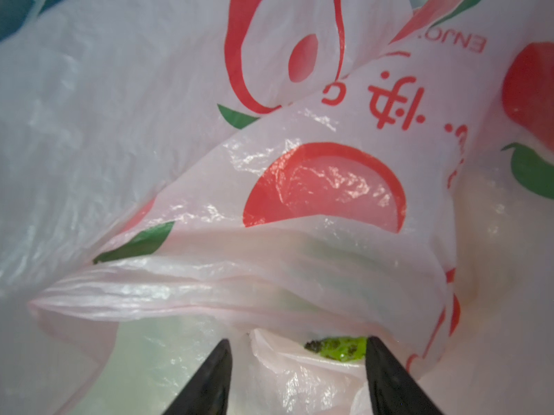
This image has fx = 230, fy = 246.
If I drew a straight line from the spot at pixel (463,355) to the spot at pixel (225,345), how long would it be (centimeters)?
16.5 cm or so.
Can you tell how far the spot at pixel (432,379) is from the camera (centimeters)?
About 15.2 cm from the camera.
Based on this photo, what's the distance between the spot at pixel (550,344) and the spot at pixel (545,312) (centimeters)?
Around 1.8 cm.
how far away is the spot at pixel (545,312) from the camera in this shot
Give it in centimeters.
The depth is 13.7 cm.
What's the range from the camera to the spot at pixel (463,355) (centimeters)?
14.9 cm, roughly.
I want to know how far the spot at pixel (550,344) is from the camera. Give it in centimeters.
13.5 cm from the camera.
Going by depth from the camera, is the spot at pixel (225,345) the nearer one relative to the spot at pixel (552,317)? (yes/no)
yes
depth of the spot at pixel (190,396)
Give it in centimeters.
Roughly 6.7 cm from the viewpoint.
